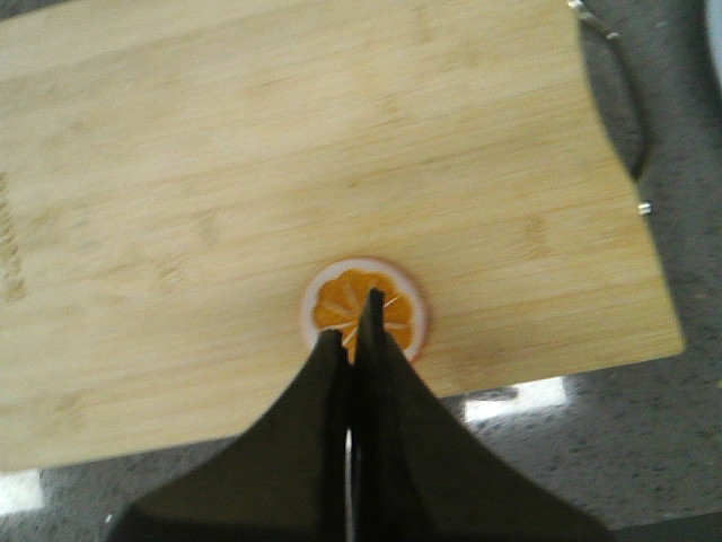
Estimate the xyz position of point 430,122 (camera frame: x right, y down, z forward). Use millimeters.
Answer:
(32, -58, 262)

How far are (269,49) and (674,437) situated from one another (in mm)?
263

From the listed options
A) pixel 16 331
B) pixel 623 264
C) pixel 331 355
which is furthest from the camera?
pixel 16 331

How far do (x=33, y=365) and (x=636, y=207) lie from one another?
293 millimetres

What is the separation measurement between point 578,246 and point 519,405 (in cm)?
7.9

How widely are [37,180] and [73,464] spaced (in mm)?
145

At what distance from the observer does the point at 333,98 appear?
0.27m

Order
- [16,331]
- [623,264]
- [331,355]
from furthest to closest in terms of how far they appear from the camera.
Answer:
[16,331]
[623,264]
[331,355]

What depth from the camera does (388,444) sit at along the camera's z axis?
0.08 meters

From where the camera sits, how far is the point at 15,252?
11.02 inches

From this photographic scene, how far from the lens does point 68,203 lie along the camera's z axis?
0.917ft

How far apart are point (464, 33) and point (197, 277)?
6.81 inches

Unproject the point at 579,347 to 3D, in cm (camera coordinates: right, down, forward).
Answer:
(9.6, 4.5, 24.5)

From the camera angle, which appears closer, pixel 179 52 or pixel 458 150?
pixel 458 150

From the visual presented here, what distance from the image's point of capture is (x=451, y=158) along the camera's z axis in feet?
0.85

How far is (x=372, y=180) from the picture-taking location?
26.3cm

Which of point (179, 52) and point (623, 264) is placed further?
point (179, 52)

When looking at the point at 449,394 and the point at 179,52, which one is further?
the point at 179,52

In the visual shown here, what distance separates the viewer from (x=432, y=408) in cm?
8.9

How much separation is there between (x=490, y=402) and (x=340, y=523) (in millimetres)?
204

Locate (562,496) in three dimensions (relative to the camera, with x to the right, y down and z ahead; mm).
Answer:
(91, 114, 254)

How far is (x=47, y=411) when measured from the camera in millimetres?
269

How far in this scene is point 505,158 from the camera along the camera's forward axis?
0.841 ft
